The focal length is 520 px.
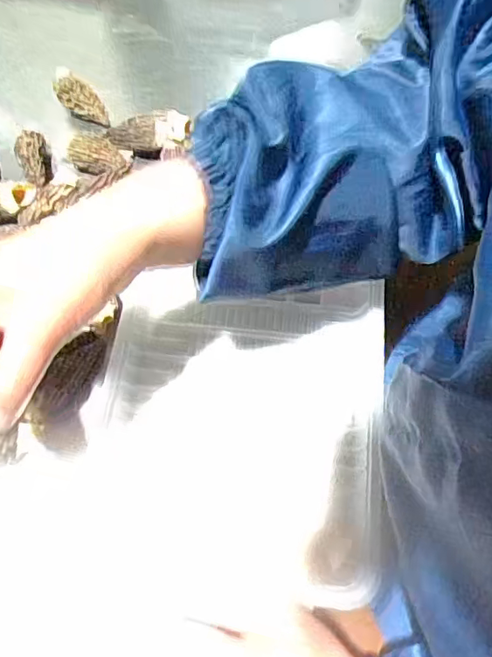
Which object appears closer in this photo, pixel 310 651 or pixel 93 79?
pixel 310 651

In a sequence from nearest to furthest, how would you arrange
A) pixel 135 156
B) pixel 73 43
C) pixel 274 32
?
pixel 135 156 < pixel 73 43 < pixel 274 32

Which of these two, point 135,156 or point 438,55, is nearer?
point 438,55

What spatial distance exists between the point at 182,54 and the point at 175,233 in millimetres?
399

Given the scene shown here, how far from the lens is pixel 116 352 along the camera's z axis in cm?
41.6

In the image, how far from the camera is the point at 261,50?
0.691 m

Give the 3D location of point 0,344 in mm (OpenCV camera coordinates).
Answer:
(-128, 8, 268)

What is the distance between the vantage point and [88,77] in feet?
1.846

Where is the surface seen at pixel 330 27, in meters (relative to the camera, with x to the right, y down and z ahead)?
(0.100, -0.356, 0.610)

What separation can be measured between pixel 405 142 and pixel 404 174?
0.016 meters

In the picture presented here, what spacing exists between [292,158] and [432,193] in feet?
0.284

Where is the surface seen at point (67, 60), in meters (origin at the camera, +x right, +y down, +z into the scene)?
(-0.199, -0.298, 0.574)

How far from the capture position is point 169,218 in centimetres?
26.7

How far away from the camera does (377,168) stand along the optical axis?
27.4 centimetres

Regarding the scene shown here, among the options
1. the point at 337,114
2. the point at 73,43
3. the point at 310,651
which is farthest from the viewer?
the point at 73,43

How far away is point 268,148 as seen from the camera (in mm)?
264

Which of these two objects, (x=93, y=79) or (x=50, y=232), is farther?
(x=93, y=79)

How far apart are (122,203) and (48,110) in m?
0.359

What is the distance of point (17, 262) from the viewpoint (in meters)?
0.265

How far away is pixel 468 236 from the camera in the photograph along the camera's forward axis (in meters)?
0.313

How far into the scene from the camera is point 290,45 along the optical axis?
0.624m

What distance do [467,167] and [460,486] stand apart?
0.171 metres

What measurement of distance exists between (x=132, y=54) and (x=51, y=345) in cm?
45.1
